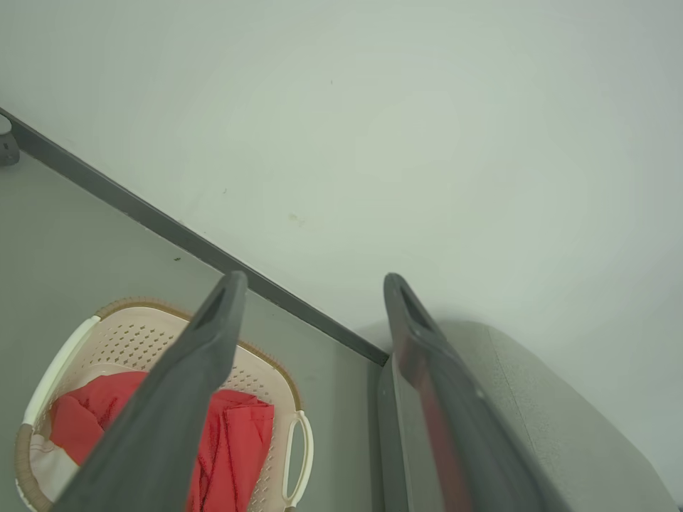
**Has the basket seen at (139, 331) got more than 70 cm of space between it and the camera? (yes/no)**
No.

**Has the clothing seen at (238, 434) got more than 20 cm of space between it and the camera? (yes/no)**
Yes.

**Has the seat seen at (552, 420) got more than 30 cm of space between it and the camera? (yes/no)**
Yes.

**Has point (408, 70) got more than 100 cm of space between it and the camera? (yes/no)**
No.

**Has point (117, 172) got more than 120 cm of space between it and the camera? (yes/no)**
No.

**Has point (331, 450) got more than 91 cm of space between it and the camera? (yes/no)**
No.

